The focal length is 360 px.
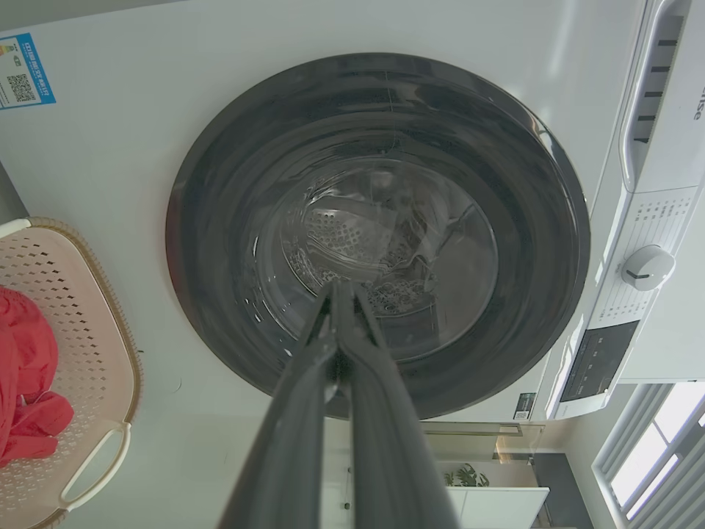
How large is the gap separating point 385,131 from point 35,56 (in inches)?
14.60

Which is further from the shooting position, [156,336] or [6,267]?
[156,336]

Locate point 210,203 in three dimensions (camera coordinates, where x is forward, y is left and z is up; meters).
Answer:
(0.394, 0.157, 0.068)

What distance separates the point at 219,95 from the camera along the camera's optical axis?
35.9cm

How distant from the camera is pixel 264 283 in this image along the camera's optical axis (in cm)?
47.7

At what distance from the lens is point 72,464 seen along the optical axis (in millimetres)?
396

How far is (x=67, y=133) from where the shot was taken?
0.385 m

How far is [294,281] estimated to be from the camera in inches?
19.67

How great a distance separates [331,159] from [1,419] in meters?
0.422

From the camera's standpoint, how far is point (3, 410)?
317mm

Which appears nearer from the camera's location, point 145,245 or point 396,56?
point 396,56

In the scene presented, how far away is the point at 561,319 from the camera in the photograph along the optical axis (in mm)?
421

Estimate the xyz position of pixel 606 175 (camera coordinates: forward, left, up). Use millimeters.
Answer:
(388, -270, 95)

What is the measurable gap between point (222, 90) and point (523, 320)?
423 mm

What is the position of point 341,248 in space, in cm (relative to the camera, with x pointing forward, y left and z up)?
(48.3, 1.4, 2.1)

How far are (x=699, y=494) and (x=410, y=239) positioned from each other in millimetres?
2056

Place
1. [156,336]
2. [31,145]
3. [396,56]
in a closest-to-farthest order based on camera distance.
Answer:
1. [396,56]
2. [31,145]
3. [156,336]

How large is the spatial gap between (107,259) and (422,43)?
46.0 cm

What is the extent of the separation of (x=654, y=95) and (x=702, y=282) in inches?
10.64

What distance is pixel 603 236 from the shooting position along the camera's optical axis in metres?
0.423

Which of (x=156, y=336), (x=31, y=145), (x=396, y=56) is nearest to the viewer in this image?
(x=396, y=56)

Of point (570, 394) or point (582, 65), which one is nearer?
point (582, 65)

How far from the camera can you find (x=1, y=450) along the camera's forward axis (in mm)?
321
